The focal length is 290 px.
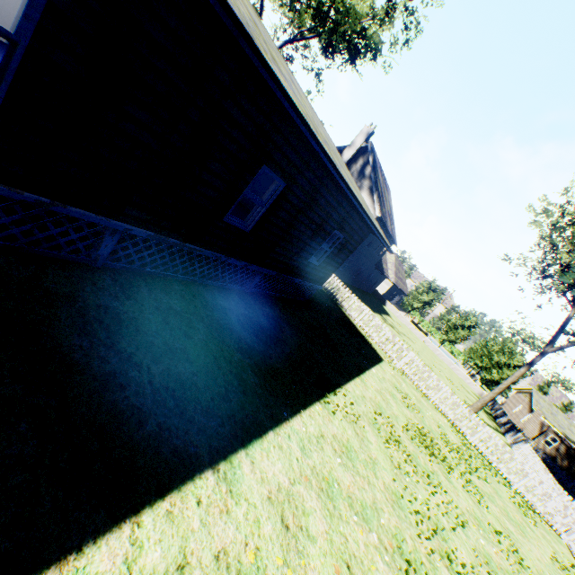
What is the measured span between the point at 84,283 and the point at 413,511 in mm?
8498

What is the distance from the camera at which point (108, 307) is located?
5016 millimetres

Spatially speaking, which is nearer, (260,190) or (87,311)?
(87,311)

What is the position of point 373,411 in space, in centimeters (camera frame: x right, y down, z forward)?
(286, 411, 957)

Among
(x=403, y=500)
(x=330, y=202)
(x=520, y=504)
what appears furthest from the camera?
(x=520, y=504)

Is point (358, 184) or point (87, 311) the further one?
point (358, 184)

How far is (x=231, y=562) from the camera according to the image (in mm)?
3301

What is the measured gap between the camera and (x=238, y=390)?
18.7 feet

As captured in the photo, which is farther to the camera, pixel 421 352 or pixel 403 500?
pixel 421 352

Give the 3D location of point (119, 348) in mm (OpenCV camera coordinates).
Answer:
(-2639, 955, 4527)

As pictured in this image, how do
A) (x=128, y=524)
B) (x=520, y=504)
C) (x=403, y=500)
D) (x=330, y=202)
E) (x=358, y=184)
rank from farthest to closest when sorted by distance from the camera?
1. (x=358, y=184)
2. (x=520, y=504)
3. (x=330, y=202)
4. (x=403, y=500)
5. (x=128, y=524)

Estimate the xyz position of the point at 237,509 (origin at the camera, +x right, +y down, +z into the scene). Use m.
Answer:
(-0.66, 2.96, 3.83)

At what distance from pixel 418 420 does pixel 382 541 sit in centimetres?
786

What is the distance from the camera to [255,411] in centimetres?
555

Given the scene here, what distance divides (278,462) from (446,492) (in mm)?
6912

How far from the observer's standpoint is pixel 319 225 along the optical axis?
9883mm

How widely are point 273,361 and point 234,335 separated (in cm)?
125

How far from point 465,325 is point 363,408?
3900cm

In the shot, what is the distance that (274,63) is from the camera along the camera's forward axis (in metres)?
4.61

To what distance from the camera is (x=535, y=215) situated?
82.0 ft

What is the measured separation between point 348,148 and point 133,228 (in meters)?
25.6

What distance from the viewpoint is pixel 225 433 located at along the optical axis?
4656 millimetres

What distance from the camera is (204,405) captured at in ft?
15.8
